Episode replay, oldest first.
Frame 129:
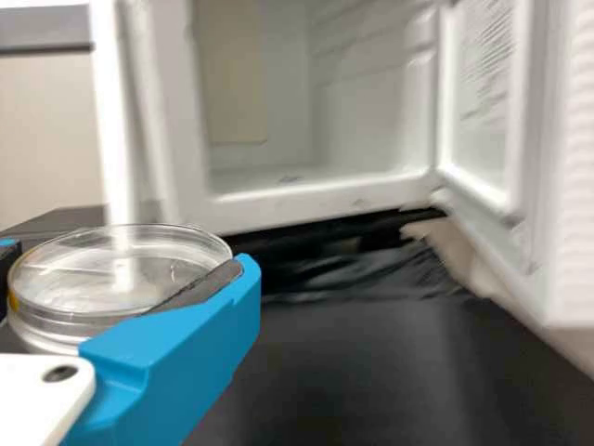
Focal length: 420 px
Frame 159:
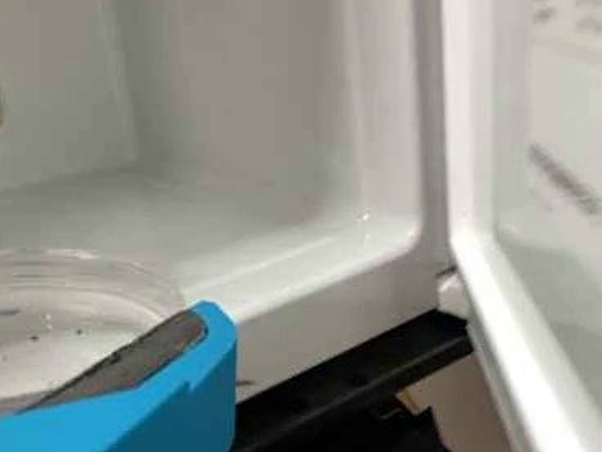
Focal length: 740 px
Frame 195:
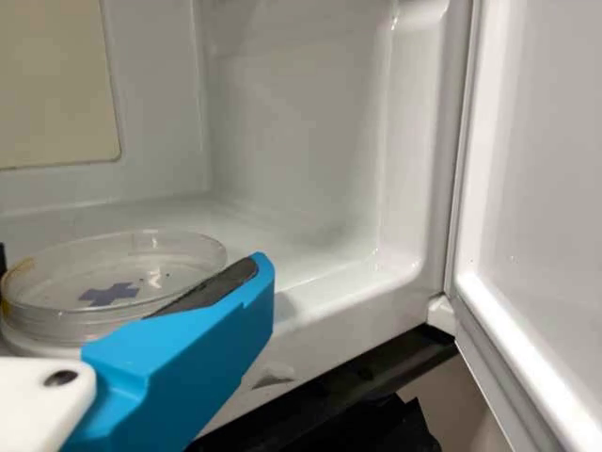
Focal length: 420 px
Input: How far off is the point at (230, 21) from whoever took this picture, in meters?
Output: 0.341 metres
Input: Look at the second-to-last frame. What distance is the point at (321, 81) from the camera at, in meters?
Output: 0.336 metres
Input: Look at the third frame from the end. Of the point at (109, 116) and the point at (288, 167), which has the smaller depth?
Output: the point at (109, 116)
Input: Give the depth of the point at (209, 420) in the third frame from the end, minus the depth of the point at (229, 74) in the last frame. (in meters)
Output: -0.132 metres
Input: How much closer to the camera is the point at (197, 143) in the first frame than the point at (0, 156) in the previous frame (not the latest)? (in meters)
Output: 0.092 metres
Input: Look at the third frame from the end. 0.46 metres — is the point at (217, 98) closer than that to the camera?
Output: nope
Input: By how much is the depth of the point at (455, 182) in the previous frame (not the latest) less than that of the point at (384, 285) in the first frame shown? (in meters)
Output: 0.098 metres
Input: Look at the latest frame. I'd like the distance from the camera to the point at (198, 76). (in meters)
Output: 0.391 metres
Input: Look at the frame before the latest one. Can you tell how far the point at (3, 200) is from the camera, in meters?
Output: 0.445 metres
